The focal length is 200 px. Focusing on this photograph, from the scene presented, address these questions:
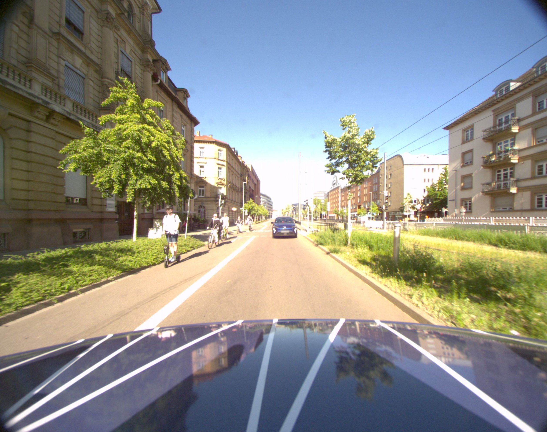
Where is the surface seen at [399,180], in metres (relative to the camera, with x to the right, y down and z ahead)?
(35.07, -9.89, 55.00)

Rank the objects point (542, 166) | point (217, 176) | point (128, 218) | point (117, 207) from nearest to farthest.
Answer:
point (117, 207) < point (128, 218) < point (542, 166) < point (217, 176)

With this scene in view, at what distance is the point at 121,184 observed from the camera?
26.3 ft

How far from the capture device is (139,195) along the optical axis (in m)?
10.3

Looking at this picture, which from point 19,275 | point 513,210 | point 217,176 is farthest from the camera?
point 217,176

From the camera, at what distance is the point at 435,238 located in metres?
14.8

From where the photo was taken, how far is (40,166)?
898cm

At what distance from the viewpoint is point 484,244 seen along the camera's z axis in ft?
36.0

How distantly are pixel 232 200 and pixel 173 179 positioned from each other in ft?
116

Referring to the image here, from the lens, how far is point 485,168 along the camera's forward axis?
23.4 meters

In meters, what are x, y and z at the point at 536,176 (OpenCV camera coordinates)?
(25.83, -3.81, 19.17)

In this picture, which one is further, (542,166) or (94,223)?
(542,166)

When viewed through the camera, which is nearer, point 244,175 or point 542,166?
point 542,166

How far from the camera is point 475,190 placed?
82.3 feet

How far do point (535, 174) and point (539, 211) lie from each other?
3.79 meters

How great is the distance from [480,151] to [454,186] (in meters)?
5.22

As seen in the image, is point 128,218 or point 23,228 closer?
point 23,228

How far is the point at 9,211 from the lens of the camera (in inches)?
319

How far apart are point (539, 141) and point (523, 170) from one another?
9.14 feet

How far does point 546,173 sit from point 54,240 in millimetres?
37864

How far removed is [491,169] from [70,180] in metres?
38.8

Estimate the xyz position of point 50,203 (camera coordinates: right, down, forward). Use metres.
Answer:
(-10.32, -0.57, 9.31)

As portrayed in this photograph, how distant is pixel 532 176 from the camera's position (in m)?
19.3
